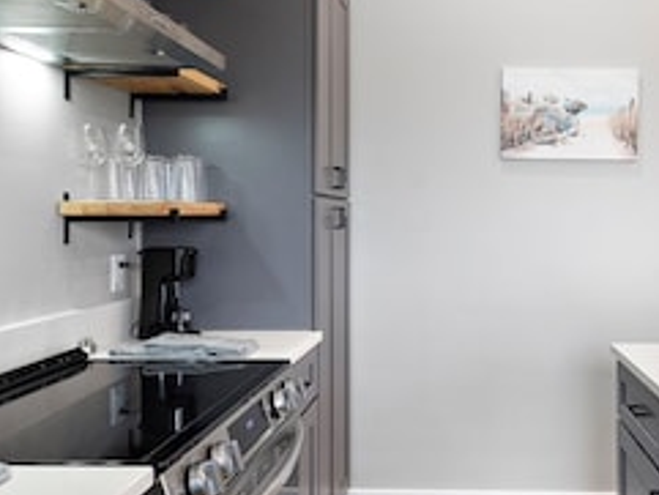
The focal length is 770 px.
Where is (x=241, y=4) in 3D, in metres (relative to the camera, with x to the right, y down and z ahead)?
(-0.30, -0.90, 2.88)

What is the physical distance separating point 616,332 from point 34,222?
2.44m

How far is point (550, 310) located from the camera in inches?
136

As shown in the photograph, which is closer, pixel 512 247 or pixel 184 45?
pixel 184 45

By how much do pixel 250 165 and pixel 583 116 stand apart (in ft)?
5.14

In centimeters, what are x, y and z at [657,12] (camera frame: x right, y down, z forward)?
(153, -110, 333)

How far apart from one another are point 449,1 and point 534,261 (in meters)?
1.28

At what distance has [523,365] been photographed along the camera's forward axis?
3.49 meters

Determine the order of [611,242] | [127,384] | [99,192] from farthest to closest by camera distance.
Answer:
[611,242]
[99,192]
[127,384]

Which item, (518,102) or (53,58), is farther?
(518,102)

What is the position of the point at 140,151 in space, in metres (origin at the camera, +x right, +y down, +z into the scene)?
(-0.58, -0.32, 2.60)

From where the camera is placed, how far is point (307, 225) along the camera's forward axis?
2848 mm

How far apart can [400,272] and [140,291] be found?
4.04 ft

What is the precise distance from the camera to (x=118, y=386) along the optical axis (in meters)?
1.96

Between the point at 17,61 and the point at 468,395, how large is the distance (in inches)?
91.2

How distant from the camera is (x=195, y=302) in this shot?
9.58 feet

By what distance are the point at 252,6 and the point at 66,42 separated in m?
0.93

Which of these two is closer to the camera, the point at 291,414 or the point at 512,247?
the point at 291,414

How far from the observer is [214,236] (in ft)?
9.51

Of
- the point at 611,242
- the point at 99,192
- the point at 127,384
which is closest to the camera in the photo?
the point at 127,384

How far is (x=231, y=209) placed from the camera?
289cm

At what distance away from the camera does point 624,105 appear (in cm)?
335

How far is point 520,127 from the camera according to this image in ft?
11.3
